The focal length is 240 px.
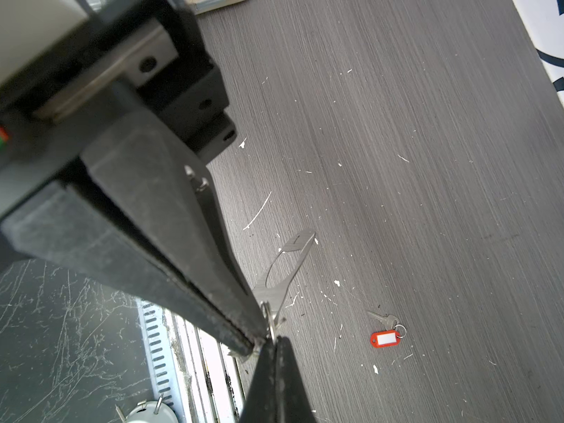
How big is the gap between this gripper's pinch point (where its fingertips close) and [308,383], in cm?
34.3

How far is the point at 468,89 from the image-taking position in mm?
467

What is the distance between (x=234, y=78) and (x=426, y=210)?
1.367 feet

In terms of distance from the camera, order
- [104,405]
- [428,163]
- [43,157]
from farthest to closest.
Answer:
1. [428,163]
2. [104,405]
3. [43,157]

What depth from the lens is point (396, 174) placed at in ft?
1.413

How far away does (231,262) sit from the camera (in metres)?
0.089

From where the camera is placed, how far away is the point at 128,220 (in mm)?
72

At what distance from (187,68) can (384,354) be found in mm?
443

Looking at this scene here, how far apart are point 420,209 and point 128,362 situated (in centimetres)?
53.3

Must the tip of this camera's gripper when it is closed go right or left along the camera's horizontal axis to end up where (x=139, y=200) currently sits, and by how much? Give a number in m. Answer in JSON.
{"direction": "left", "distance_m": 0.037}

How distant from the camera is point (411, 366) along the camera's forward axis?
381 millimetres

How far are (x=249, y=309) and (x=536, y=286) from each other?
0.557m

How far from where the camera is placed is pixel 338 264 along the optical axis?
400mm

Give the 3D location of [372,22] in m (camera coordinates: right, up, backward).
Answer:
(0.179, 0.353, -0.480)

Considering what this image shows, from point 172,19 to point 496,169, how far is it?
565 mm

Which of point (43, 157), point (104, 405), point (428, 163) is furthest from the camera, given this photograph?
point (428, 163)

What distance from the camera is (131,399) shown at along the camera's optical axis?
34.9cm

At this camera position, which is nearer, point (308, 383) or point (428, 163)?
point (308, 383)

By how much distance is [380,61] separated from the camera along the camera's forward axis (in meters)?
0.467

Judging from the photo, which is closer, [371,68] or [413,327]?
[413,327]

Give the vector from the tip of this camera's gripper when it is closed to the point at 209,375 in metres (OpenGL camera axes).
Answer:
(-0.109, -0.187, -0.267)

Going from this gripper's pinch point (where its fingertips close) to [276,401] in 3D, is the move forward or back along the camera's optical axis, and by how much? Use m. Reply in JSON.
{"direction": "back", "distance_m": 0.030}

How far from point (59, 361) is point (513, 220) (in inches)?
30.80

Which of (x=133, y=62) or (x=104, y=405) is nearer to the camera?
(x=133, y=62)

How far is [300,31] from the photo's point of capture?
469 mm

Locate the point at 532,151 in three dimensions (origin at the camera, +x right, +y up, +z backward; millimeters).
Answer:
(464, 104, -453)

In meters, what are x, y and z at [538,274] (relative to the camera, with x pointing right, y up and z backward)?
(0.438, -0.101, -0.415)
